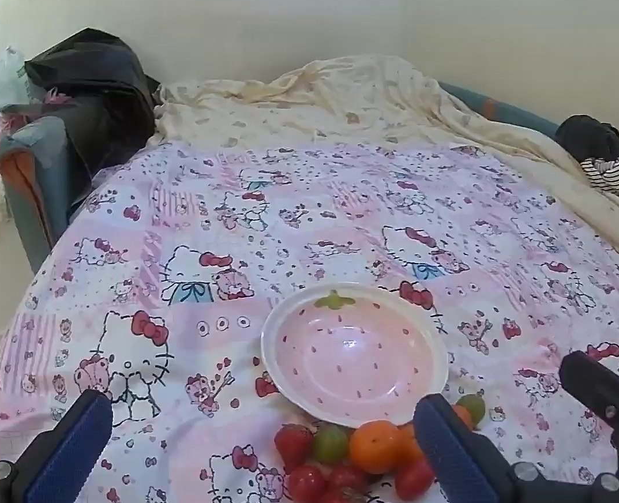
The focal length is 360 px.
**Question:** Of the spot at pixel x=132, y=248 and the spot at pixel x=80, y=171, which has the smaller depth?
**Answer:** the spot at pixel x=132, y=248

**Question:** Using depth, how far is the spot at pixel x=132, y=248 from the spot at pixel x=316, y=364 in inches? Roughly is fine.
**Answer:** about 11 inches

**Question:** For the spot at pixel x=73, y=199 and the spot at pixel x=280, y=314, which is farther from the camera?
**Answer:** the spot at pixel x=73, y=199

